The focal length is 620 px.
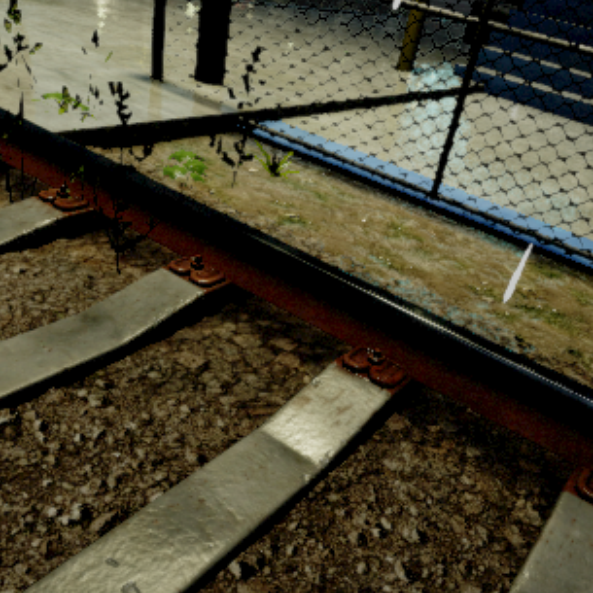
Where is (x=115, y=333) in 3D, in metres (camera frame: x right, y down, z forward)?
(-0.57, 0.12, 2.02)

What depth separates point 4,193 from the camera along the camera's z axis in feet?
9.63

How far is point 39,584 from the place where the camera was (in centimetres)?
122

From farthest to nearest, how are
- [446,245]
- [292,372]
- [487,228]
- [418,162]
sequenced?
[418,162] > [487,228] > [446,245] > [292,372]

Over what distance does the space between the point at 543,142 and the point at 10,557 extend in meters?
6.34

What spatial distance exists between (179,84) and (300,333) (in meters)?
3.58

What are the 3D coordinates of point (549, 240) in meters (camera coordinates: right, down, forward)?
(1.52, -0.33, 3.68)

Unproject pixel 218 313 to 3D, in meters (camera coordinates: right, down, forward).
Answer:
(-0.28, 0.07, 2.32)

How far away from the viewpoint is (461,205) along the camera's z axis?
3952mm

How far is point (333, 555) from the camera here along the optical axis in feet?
4.75

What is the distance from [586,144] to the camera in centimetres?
674

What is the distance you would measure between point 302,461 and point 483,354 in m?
0.64

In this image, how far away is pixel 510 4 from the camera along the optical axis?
36.4 feet

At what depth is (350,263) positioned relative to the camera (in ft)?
10.3

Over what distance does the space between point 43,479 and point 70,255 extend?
118 cm

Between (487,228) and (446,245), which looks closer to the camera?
(446,245)

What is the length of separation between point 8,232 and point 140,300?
2.25 feet

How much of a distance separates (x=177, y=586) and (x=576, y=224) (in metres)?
3.82

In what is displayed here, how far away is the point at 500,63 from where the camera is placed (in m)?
8.81

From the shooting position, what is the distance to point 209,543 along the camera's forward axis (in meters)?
1.36

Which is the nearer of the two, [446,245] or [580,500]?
[580,500]

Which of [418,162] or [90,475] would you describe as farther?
[418,162]

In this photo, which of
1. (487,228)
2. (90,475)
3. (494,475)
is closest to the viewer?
(90,475)
